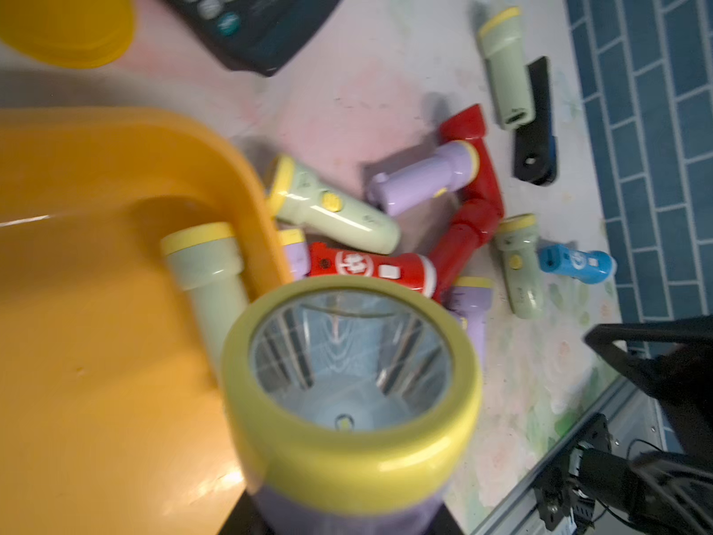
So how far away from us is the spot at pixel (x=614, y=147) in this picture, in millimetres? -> It's about 586 mm away.
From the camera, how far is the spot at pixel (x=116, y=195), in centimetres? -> 18.9 cm or so.
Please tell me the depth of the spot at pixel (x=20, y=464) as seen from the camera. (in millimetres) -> Looks like 154 mm.
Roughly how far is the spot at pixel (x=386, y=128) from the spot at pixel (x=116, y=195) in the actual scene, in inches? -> Close to 9.8 in.
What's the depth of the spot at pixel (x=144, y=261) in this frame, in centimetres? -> Its depth is about 19.6 cm.
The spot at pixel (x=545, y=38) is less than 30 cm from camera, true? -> no
